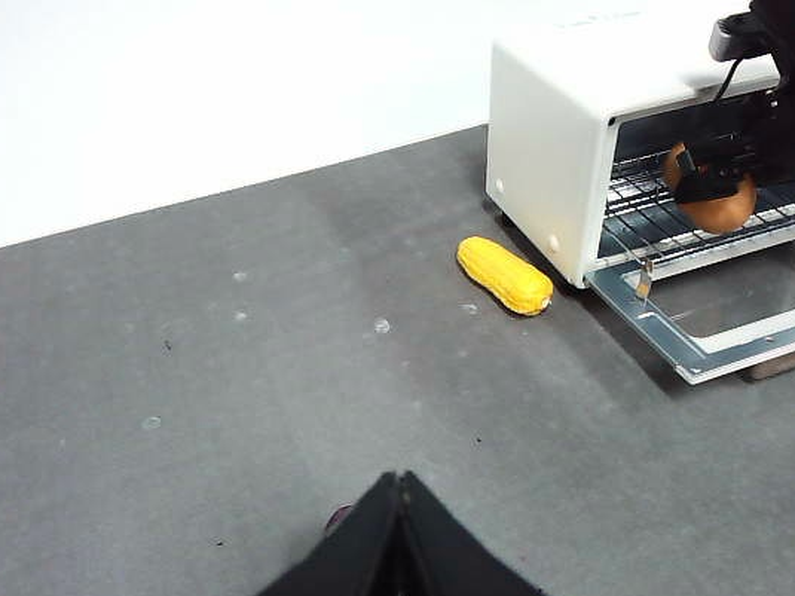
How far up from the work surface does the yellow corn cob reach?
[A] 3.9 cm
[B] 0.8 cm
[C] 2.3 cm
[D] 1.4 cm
A
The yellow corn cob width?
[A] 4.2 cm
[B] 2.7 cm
A
